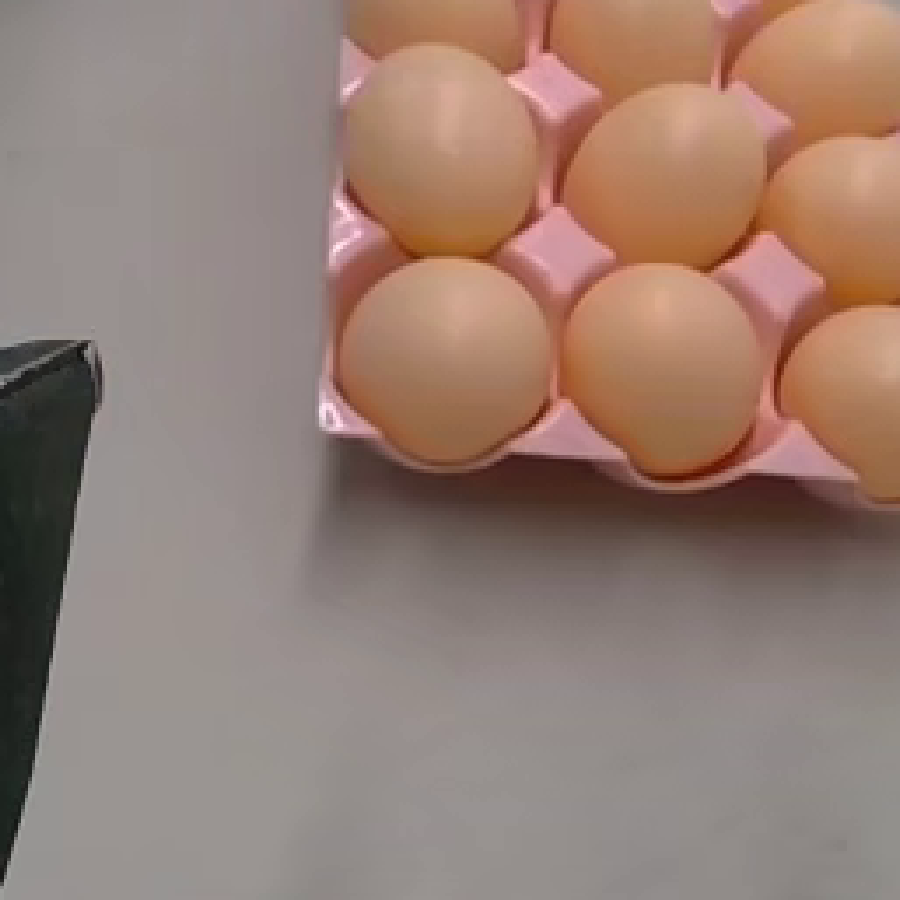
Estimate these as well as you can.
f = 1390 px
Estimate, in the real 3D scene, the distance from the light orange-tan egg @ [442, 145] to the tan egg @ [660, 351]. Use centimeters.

6.0 cm

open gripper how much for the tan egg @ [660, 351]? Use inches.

1.6 in

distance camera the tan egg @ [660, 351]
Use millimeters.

256 mm

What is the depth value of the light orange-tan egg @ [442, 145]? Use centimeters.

27.6 cm

